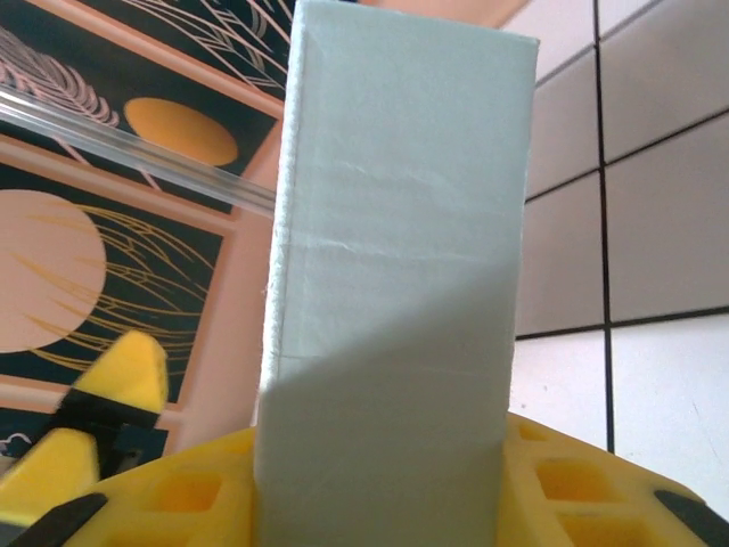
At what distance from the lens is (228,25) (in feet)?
1.683

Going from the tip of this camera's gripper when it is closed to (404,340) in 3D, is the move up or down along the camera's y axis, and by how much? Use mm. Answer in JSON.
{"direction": "up", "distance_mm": 25}

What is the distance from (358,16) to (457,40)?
16 mm

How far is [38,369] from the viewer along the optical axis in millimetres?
664

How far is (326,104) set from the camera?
2.73 inches

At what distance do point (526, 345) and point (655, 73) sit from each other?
17.7 centimetres

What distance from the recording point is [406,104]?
0.070m

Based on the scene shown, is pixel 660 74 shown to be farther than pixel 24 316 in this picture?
No

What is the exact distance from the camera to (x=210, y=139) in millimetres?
741

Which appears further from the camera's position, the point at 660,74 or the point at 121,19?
the point at 121,19

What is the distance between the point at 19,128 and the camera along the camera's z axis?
2.342 ft

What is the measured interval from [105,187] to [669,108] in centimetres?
79.9

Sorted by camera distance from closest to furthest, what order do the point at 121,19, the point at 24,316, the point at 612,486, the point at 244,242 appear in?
the point at 612,486 → the point at 121,19 → the point at 24,316 → the point at 244,242

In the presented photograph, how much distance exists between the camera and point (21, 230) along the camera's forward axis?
2.266ft

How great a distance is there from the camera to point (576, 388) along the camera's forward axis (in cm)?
24.7

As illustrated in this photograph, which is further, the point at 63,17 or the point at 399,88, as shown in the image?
the point at 63,17

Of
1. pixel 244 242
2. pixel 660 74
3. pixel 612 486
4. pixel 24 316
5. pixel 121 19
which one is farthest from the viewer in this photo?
pixel 244 242

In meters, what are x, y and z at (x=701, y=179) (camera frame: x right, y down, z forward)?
(0.167, -0.049, 0.220)

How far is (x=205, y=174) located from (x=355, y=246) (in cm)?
83.1

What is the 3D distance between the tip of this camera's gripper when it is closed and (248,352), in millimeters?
752

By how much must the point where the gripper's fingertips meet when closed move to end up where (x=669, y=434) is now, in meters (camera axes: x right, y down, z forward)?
(0.135, 0.036, 0.107)

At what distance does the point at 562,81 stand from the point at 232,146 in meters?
0.562

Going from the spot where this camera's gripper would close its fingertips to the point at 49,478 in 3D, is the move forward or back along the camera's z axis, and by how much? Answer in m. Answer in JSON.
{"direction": "forward", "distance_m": 0.094}

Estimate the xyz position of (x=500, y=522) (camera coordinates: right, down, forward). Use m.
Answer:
(0.021, 0.038, 0.070)

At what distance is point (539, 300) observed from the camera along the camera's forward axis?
287 millimetres

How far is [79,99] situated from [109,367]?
587 mm

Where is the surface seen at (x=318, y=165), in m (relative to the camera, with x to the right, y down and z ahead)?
(-0.007, -0.017, 0.069)
